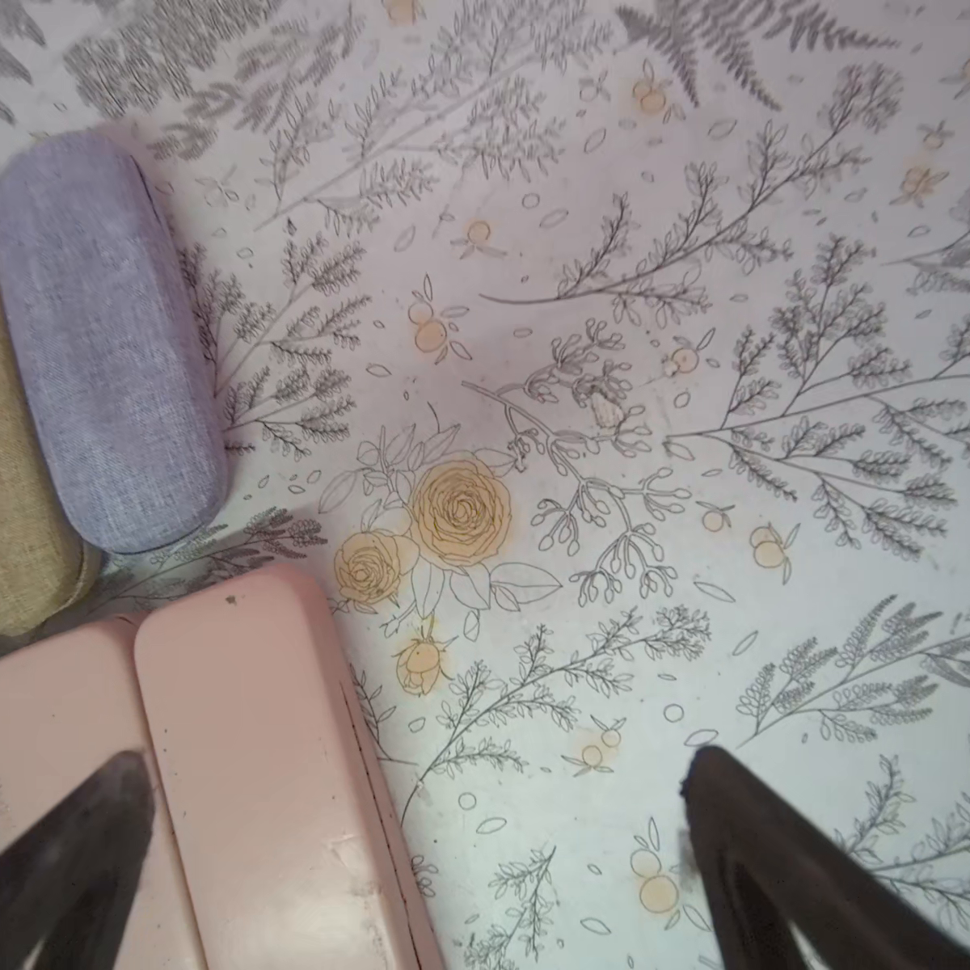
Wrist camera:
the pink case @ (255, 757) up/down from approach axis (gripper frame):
7.6 cm down
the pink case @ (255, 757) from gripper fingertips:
11.5 cm
